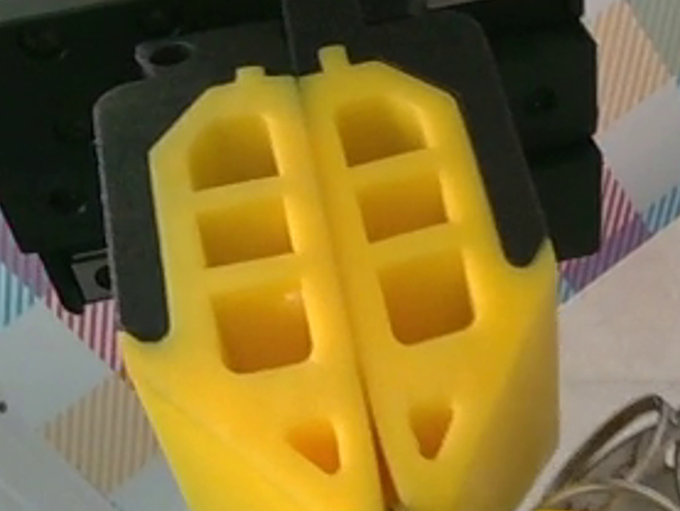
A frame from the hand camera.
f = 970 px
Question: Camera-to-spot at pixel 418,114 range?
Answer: 12.3 cm.

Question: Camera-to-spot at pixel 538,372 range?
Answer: 11.1 cm.

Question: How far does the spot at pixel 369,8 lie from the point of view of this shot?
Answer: 13.4 cm.

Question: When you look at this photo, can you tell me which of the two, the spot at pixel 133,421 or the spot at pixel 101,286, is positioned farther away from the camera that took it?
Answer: The spot at pixel 133,421.

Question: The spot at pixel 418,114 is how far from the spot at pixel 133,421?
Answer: 76.6 cm.

